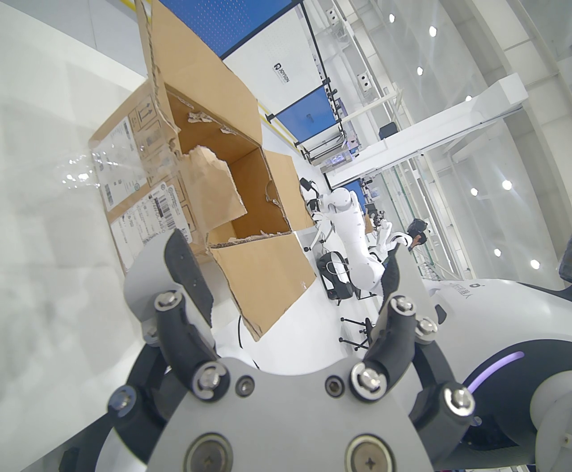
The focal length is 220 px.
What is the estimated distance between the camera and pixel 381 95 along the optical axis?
5.594 meters

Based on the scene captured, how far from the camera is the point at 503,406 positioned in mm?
247

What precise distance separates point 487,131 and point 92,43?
6954mm

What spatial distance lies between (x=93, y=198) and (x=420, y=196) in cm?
722.8

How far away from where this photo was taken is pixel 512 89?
3.345 m

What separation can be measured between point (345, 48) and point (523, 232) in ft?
20.601

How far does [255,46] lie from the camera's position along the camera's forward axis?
2231mm

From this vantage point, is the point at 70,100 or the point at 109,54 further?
the point at 109,54

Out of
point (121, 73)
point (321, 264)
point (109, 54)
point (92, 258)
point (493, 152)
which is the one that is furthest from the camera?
point (493, 152)

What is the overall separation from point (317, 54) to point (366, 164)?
3209mm

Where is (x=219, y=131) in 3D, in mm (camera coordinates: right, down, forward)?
(-145, -210, 421)

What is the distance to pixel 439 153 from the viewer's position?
19.190ft

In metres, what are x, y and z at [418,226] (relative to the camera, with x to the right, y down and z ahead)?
(1.644, -0.120, 2.740)

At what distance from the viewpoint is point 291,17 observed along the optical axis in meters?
2.009

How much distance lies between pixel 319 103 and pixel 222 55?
173.3 cm

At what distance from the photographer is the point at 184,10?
5.564ft

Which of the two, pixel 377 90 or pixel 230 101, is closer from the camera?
pixel 230 101

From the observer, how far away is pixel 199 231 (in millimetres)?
245

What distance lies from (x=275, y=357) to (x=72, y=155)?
5.560ft

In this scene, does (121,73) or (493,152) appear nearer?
(121,73)

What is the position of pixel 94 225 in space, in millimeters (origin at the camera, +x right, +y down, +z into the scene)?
(-280, -15, 289)

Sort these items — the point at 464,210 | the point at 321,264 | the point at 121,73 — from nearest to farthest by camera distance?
the point at 121,73 < the point at 321,264 < the point at 464,210

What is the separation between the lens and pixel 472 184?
5.577 metres
